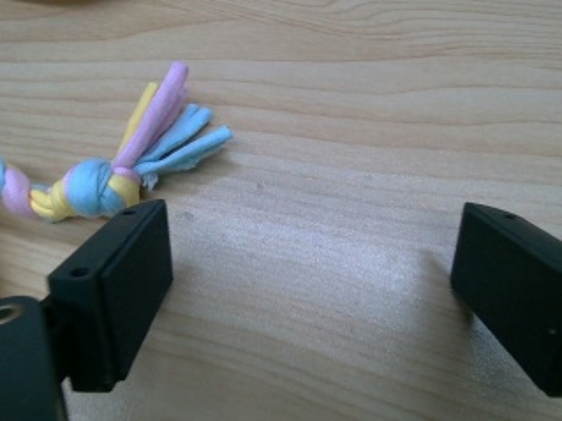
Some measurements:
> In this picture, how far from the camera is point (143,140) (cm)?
10.7
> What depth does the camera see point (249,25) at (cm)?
14.8
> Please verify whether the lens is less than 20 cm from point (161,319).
yes
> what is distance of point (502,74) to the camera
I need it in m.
0.137
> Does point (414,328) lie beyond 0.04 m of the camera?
yes
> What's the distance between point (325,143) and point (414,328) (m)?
0.061
